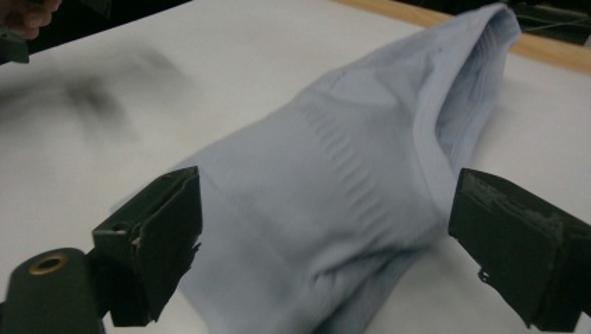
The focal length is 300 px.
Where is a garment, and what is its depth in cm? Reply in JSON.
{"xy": [372, 164], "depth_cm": 16.4}
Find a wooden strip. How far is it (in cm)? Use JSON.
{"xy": [559, 53], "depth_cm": 34.6}
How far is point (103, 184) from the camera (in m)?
0.250
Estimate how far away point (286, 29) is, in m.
0.421
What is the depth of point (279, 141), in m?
0.182
